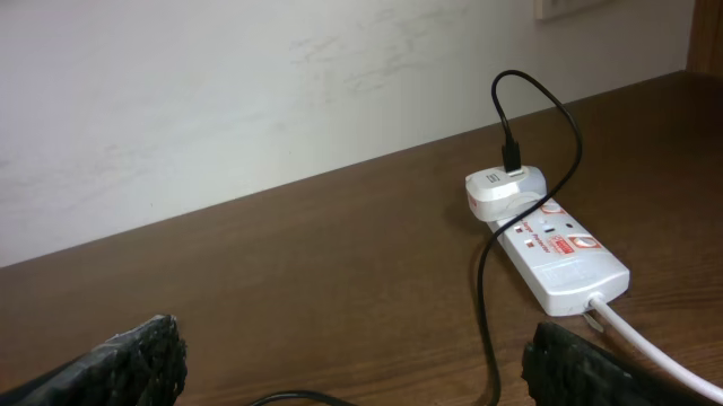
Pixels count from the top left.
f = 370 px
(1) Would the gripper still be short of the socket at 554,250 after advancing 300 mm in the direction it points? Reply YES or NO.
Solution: NO.
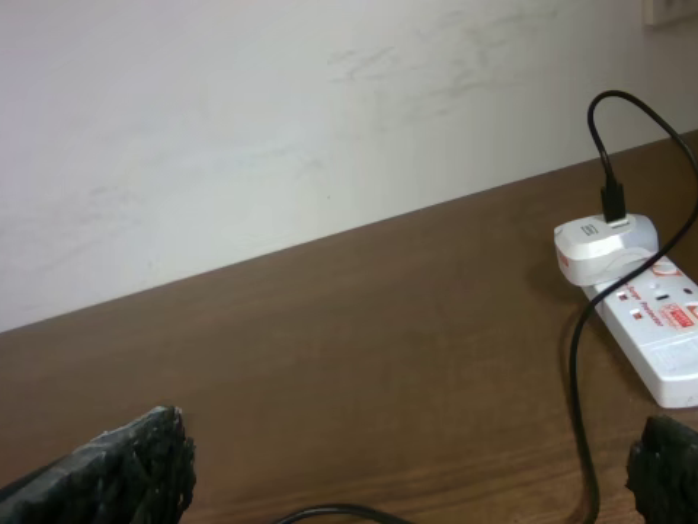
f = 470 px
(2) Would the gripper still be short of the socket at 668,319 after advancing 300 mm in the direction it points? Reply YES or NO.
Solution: NO.
